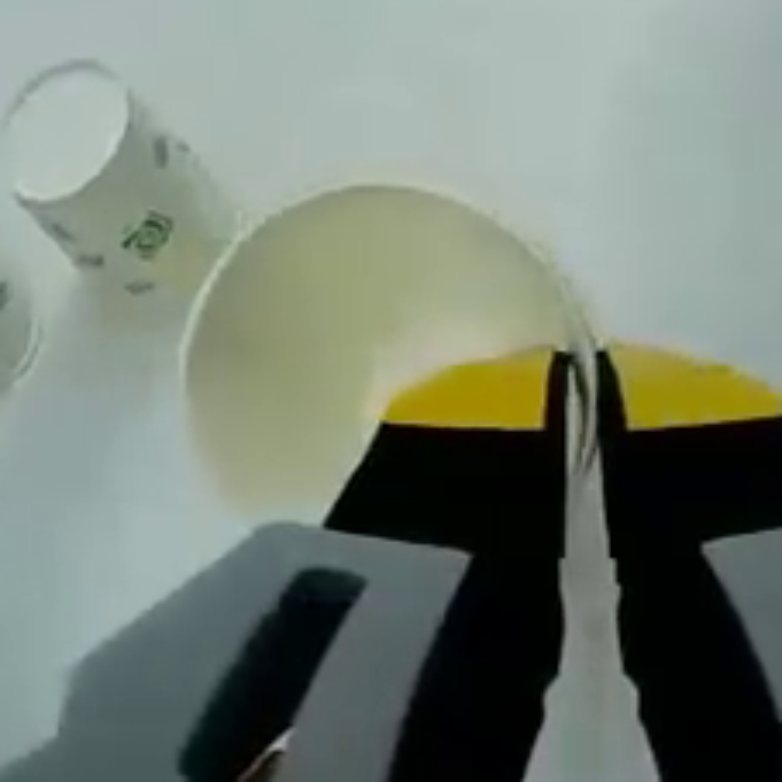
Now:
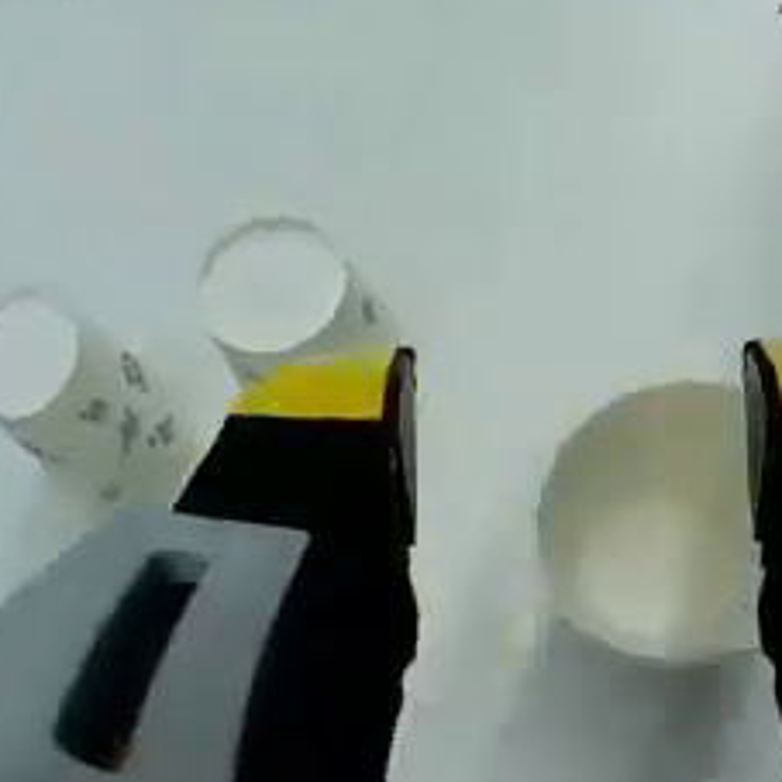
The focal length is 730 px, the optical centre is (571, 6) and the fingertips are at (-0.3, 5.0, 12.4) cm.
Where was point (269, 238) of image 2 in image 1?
[62, 80]
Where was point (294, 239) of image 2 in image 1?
[83, 79]
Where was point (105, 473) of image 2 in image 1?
out of view
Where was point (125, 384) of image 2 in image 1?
out of view
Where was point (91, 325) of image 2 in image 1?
out of view
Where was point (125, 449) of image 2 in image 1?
out of view
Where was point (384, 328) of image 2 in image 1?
[188, 178]
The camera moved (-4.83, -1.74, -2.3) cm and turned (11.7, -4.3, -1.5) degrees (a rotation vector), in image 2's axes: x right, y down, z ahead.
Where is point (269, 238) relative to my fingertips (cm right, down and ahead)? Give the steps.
In image 1: (62, 80)
Lens distortion: too large to triangulate
Estimated depth ≈ 22.2 cm
Right of the camera ≈ -10.2 cm
Down from the camera ≈ 7.8 cm
From the fingertips = (right, down, depth) − fingertips = (-10.2, 7.8, 22.2) − (-0.3, 5.0, 12.4) = (-9.9, 2.8, 9.8) cm
Between the fingers? no
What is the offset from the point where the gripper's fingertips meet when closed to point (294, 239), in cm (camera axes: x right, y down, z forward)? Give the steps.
In image 1: (83, 79)
Lens distortion: too large to triangulate
Estimated depth ≈ 22.2 cm
Right of the camera ≈ -9.2 cm
Down from the camera ≈ 7.8 cm
From the fingertips = (right, down, depth) − fingertips = (-9.2, 7.8, 22.2) − (-0.3, 5.0, 12.4) = (-8.9, 2.8, 9.8) cm
Between the fingers? no
